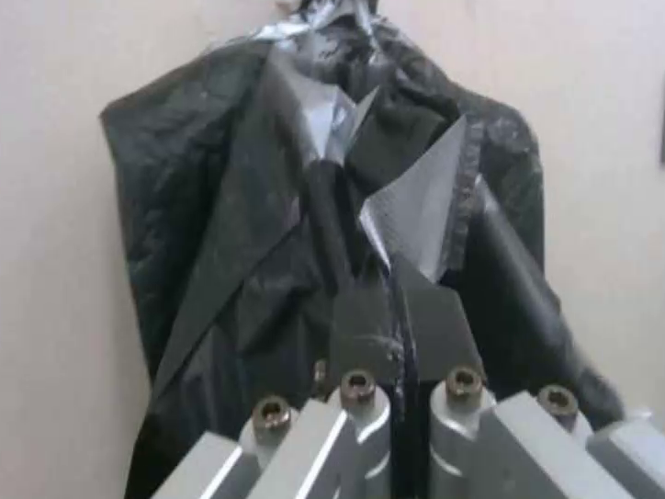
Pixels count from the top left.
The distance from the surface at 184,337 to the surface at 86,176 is 11.3 centimetres.
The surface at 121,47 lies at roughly 27.9 centimetres from the camera.
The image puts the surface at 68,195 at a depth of 28.0 centimetres.
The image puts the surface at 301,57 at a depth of 25.7 centimetres.
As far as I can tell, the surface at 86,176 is 28.3 centimetres from the camera.
